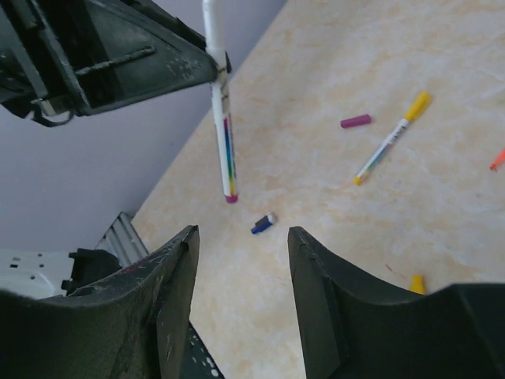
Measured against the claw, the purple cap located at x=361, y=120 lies right.
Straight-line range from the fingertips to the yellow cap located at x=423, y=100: 13.3 inches.
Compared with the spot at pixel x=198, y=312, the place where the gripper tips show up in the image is higher.
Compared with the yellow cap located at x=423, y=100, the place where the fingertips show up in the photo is lower.
